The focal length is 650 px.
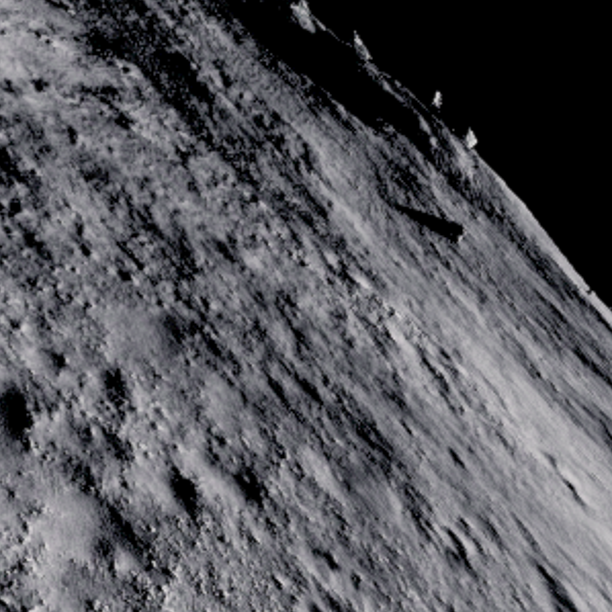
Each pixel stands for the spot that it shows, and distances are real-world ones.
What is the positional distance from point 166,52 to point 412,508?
28193 mm

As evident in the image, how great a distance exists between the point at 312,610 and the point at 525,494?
31.2 feet

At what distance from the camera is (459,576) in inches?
374

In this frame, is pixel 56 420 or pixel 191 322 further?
pixel 191 322

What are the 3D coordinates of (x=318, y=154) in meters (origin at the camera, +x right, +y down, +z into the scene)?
(0.84, -8.24, 36.63)

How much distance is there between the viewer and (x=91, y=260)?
11.2 meters

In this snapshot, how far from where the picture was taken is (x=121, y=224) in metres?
13.6

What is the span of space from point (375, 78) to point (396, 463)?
2327 inches

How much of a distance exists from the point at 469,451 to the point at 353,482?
5.86 meters

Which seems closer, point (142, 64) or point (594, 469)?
point (594, 469)

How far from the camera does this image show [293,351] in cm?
1343

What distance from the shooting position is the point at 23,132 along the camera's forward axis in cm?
1475

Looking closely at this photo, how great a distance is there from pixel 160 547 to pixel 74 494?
0.96 meters

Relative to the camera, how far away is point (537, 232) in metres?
74.5

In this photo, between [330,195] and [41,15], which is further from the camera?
[330,195]

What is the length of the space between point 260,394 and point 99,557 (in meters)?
5.13

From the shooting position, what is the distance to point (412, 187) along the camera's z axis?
47.9m

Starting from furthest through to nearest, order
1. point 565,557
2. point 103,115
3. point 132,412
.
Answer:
point 103,115 → point 565,557 → point 132,412

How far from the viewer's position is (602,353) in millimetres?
48920

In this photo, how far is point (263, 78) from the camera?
42.6m

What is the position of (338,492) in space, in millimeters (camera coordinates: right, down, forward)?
(515, 2762, 9493)

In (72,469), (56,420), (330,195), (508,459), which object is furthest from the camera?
(330,195)

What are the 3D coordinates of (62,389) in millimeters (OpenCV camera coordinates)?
(-2754, 985, 7687)
